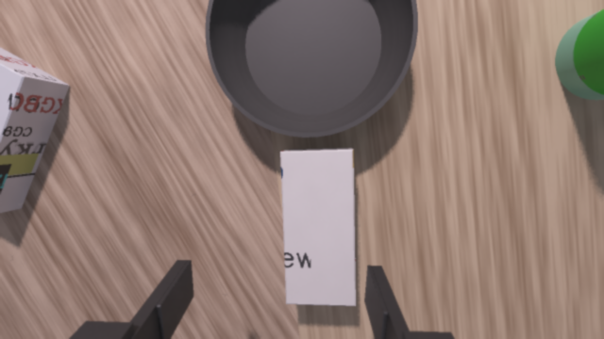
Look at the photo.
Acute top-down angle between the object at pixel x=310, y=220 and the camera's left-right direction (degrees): 88 degrees
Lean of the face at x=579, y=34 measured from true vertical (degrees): 1 degree
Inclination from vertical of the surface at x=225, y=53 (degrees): 23 degrees
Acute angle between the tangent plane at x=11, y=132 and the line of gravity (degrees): 0 degrees
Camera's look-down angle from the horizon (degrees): 81 degrees
